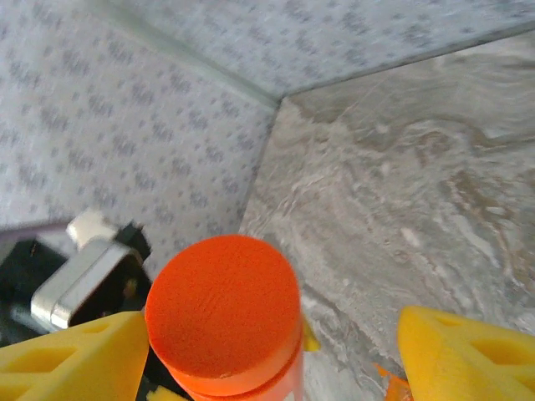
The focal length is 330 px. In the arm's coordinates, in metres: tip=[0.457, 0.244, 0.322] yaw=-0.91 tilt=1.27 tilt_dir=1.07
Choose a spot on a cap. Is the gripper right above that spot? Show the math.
Cap: at (224, 312)
Spot straight below the gripper: (279, 325)
Gap right in the image ≈ -0.013 m
Gap up in the image ≈ 0.005 m
Image right, in the arm's axes = (cos(yaw), sin(yaw)) = (cos(-0.91), sin(-0.91)) = (0.614, -0.790)
Image up, in the arm's axes = (-sin(yaw), cos(yaw)) = (0.790, 0.614)
Move = gap right × image right + gap up × image up = -0.013 × (0.614, -0.790) + 0.005 × (0.790, 0.614) = (-0.004, 0.013) m
New position = tip + move = (0.457, 0.244) + (-0.004, 0.013) = (0.453, 0.257) m
Length of the move = √((-0.004)² + 0.013²) = 0.014 m
Lined up (within 0.02 m)? 0.014 < 0.02, so yes
